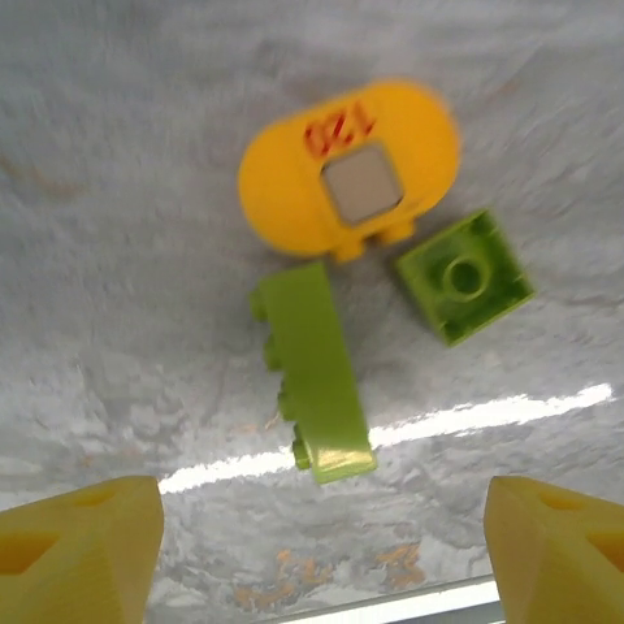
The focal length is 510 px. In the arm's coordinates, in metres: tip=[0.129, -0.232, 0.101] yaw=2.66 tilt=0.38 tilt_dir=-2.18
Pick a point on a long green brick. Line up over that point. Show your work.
Long green brick: pixel (312, 371)
Where the gripper would land: (313, 421)
Gap right in the image ≈ -0.001 m
Gap up in the image ≈ 0.014 m
Image right, in the arm's axes = (cos(yaw), sin(yaw)) = (cos(2.66), sin(2.66)) = (-0.886, 0.463)
Image up, in the arm's axes = (-sin(yaw), cos(yaw)) = (-0.463, -0.886)
Move = gap right · image right + gap up · image up = -0.001 · (-0.886, 0.463) + 0.014 · (-0.463, -0.886) = (-0.006, -0.013) m
Goal = tip + move = (0.129, -0.232) + (-0.006, -0.013) = (0.123, -0.245) m
Length of the move = √((-0.006)² + (-0.013)²) = 0.014 m
Already lined up (within 0.02 m)? 0.014 < 0.02, so yes
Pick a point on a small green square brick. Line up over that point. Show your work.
Small green square brick: pixel (463, 276)
Where the gripper would land: (313, 421)
Gap right in the image ≈ 0.046 m
Gap up in the image ≈ 0.042 m
Image right, in the arm's axes = (cos(yaw), sin(yaw)) = (cos(2.66), sin(2.66)) = (-0.886, 0.463)
Image up, in the arm's axes = (-sin(yaw), cos(yaw)) = (-0.463, -0.886)
Move = gap right · image right + gap up · image up = 0.046 · (-0.886, 0.463) + 0.042 · (-0.463, -0.886) = (-0.060, -0.016) m
Goal = tip + move = (0.129, -0.232) + (-0.060, -0.016) = (0.069, -0.248) m
Length of the move = √((-0.060)² + (-0.016)²) = 0.062 m
Already lined up (within 0.02 m)? 0.062 ≥ 0.02, so no
